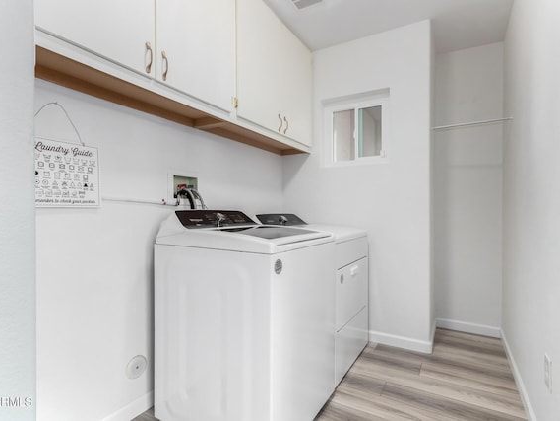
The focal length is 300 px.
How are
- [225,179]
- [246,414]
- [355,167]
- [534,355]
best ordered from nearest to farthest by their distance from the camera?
[246,414] → [534,355] → [225,179] → [355,167]

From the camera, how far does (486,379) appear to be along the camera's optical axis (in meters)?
1.90

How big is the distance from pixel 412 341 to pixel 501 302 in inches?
34.8

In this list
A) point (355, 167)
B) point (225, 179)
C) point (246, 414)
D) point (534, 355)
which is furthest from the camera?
point (355, 167)

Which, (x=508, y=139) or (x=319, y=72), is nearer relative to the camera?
(x=508, y=139)

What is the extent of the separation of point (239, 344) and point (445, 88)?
277 centimetres

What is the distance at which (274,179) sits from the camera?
273 centimetres

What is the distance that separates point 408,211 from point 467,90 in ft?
4.22

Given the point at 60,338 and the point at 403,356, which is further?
the point at 403,356

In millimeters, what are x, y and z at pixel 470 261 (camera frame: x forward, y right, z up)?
(2661, 1663, -445)

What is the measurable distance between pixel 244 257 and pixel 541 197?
1.36 metres

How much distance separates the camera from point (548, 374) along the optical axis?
1.26 metres

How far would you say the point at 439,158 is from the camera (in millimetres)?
2753

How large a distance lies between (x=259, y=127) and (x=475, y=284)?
2277 millimetres

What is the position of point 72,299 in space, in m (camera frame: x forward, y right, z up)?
(1.29, -0.89, -0.38)

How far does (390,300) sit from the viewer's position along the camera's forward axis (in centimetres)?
241

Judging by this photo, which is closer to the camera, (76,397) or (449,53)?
(76,397)

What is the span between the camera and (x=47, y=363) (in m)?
1.22

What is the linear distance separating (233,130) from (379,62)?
133 centimetres

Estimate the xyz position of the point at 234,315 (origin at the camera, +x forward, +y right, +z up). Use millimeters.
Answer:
(1272, -190, -441)

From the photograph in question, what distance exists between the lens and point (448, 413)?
1581mm

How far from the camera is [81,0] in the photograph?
3.43 ft

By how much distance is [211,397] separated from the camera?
1.34m
